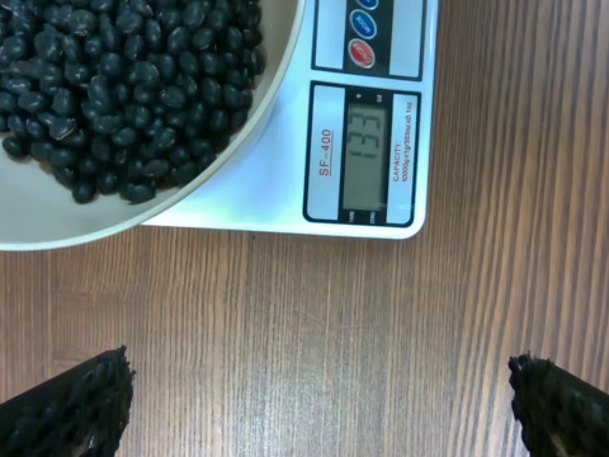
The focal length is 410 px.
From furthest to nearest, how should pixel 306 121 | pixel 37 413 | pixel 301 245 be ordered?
1. pixel 301 245
2. pixel 306 121
3. pixel 37 413

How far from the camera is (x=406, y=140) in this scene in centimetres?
20.2

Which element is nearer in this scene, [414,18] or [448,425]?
[414,18]

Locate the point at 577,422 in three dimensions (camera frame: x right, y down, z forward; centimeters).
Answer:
(5.1, 3.6, 7.2)

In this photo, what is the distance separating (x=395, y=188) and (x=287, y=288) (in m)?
0.08

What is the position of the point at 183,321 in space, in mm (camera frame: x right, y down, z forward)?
(-64, 50, 225)

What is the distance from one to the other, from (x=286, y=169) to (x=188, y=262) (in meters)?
0.07

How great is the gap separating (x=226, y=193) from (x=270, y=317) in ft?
0.23

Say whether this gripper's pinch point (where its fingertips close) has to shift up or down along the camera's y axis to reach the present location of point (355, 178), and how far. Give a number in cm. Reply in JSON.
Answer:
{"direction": "up", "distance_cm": 5.8}

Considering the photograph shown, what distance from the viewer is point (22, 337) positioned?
22.9 centimetres

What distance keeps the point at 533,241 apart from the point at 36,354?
0.905ft

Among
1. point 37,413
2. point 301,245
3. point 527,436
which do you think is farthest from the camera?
point 301,245

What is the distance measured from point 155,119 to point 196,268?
0.08 m

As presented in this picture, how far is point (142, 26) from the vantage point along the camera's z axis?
0.16 meters

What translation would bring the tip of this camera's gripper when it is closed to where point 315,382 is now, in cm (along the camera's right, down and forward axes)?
(0.0, 5.0, 12.8)

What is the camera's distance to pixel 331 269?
221 millimetres

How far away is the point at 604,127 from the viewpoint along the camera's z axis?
21.2cm

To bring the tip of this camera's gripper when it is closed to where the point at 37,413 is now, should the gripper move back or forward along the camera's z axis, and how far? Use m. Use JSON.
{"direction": "back", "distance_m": 0.025}

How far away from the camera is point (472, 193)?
0.711 feet

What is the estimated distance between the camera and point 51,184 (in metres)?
0.18

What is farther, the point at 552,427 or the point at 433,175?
the point at 433,175

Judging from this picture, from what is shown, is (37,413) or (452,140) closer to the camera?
(37,413)

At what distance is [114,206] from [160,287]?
6.8 cm

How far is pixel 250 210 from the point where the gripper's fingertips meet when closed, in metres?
0.12

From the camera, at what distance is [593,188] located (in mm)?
214

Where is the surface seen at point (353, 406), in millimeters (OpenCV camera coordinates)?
(27, 97, 223)

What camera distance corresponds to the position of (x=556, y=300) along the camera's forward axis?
217 mm
